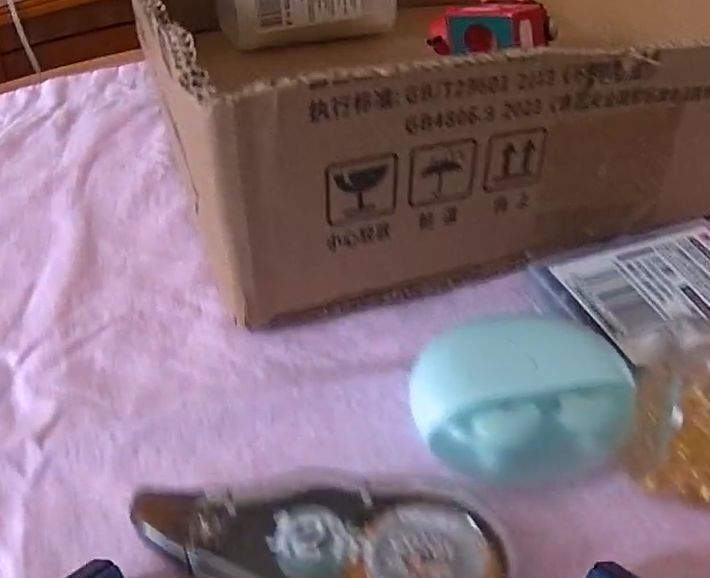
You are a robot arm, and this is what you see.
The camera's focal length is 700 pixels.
How far is the flat barcoded packet at column 658, row 280 from pixel column 508, row 511 (inches)? Format: JSON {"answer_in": 3.9}
From where this photo was taken, how far away is the correction tape dispenser at column 334, row 556 (inches)? Format: JSON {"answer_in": 5.4}
How much distance separates the camera from the flat barcoded packet at column 658, row 280 (inches)? Format: JSON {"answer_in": 8.3}
Find the real distance, not the image one, between the red cube at column 489, row 27 and the correction tape dispenser at column 334, row 556. Use inches. Format: JSON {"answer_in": 9.4}
Distance of the nightstand at column 36, row 9 from the lens (inches)? Format: JSON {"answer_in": 29.1}
